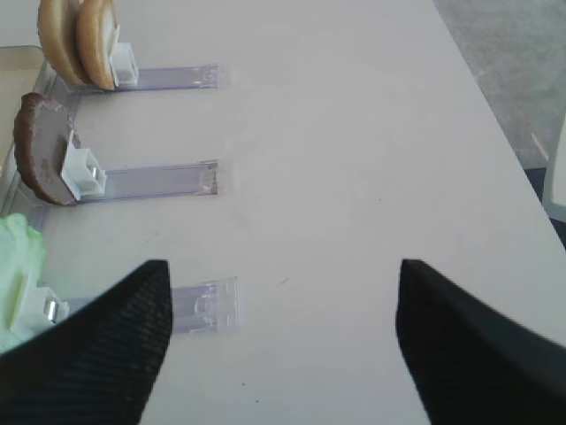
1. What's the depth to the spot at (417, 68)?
19.8 inches
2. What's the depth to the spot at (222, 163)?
16.3 inches
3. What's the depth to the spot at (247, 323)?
12.7 inches
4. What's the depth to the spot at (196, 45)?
20.8 inches
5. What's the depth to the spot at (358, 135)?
17.3 inches
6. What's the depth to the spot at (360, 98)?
18.6 inches
